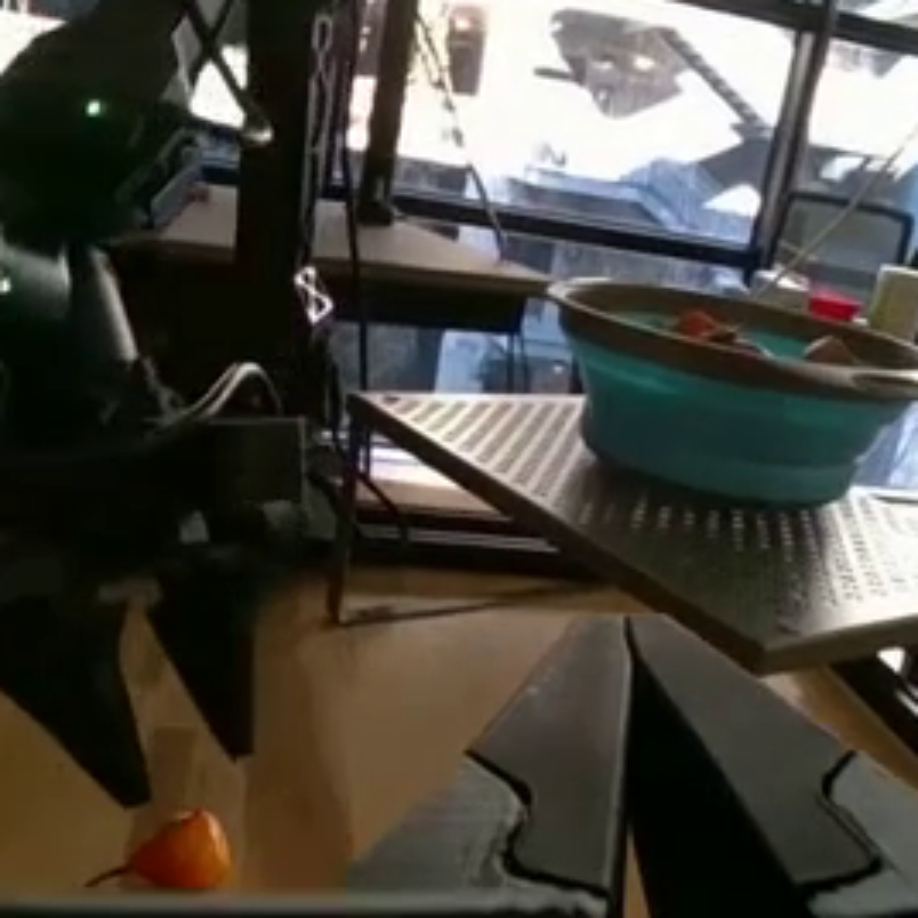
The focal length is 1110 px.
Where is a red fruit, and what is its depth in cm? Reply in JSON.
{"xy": [179, 858], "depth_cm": 40.0}
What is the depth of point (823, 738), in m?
0.077
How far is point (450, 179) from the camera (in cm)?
342.6
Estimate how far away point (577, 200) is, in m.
3.487
